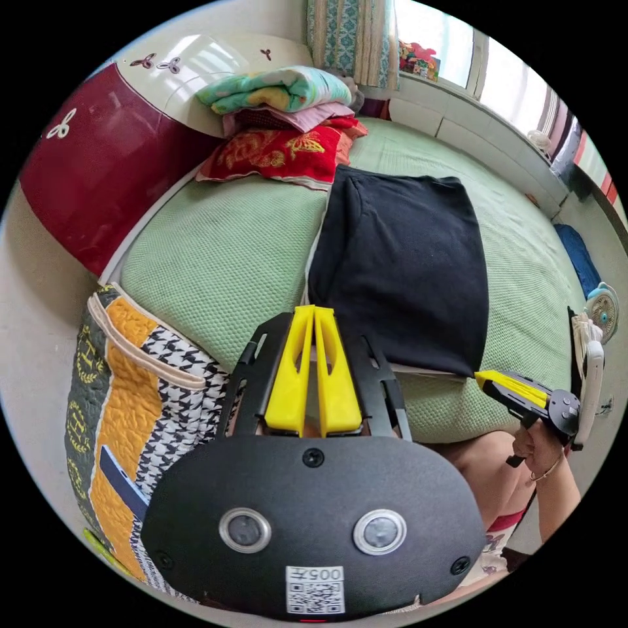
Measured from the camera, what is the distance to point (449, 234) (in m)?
0.250

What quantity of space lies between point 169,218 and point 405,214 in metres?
0.530

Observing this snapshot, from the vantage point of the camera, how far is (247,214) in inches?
13.25

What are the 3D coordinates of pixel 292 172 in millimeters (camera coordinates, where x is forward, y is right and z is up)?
(374, -63, 365)

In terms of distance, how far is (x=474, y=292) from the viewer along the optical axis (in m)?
0.228

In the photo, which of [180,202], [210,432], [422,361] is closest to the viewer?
[422,361]

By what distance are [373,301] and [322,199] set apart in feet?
0.975

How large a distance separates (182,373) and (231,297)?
0.142m

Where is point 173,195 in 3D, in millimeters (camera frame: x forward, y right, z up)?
(334, -389, 330)

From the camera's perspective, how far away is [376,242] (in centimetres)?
23.1

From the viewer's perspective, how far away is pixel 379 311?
0.212 meters

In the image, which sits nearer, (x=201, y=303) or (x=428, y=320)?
(x=428, y=320)

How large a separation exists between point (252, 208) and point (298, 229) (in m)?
0.133

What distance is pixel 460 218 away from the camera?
0.258 meters

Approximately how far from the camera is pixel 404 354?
0.213 metres

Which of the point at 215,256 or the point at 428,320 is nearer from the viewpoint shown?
the point at 428,320

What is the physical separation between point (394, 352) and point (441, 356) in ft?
0.265

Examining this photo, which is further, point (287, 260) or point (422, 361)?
point (287, 260)

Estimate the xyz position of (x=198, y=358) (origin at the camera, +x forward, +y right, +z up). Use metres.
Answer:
(0.245, -0.184, -0.061)

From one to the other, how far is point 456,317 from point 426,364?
8.6 cm

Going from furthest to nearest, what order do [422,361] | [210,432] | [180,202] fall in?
[180,202], [210,432], [422,361]

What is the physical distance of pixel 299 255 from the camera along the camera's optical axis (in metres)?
0.303

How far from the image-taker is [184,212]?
13.63 inches
